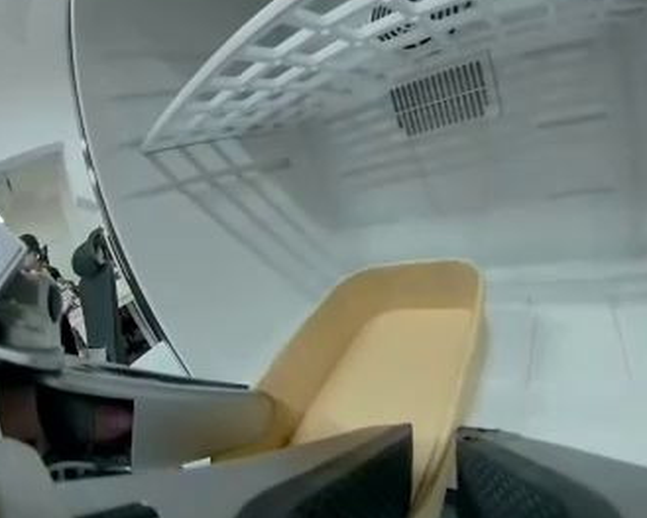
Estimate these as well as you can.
Prompt: What is the depth value of point (408,95)? (Unit: mm) Reply in plain English.
Response: The camera is separated from point (408,95) by 247 millimetres.

Prompt: What's the distance to point (539,418) from the camera position? (Unit: mm) Reply in plain English.
Response: Point (539,418) appears at a camera distance of 129 millimetres.

Prompt: If you measured from the camera, would point (441,237) or point (351,40) be closer? Reply in plain English.
Response: Of the two, point (441,237) and point (351,40), the one nearest the camera is point (351,40).

Prompt: What's the z-distance of point (543,369) from the camera? (Unit: mm) Reply in plain English.
Response: Point (543,369) is at a depth of 150 millimetres.

Prompt: Compute the depth of point (351,323) in camera coordinates. (Unit: mm) Reply in plain English.
Response: From the lens, point (351,323) is about 202 millimetres away.

Prompt: How far is point (565,310) from me, looking through this camera? (Unit: mm) Reply in plain English.
Response: Point (565,310) has a depth from the camera of 173 millimetres.

